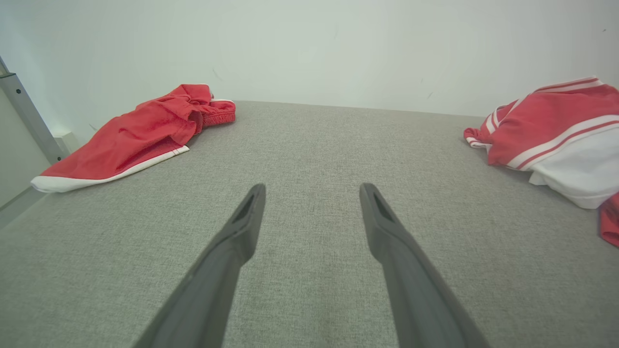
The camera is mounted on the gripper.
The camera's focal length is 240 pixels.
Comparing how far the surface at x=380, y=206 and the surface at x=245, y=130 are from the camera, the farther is the surface at x=245, y=130.
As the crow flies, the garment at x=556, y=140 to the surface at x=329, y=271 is 29.6 centimeters.
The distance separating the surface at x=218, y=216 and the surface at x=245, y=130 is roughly 18.1 centimeters.
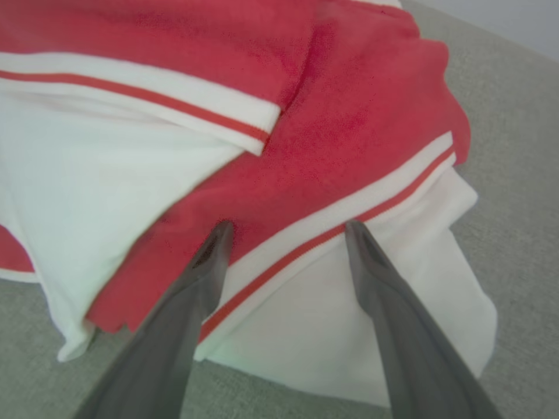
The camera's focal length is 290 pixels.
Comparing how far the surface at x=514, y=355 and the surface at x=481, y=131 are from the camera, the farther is the surface at x=481, y=131.
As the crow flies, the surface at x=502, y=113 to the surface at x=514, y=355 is 14.2 centimeters.
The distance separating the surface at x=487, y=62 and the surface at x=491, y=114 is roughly 5.9 centimeters.
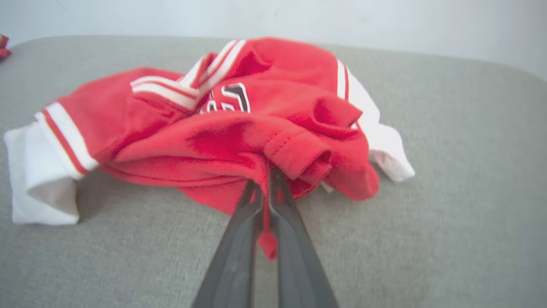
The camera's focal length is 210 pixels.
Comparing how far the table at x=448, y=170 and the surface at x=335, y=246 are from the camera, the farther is the table at x=448, y=170.
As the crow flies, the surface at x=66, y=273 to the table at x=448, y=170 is 30.8 centimeters.
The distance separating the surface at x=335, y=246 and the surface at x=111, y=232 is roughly 16.5 centimeters.
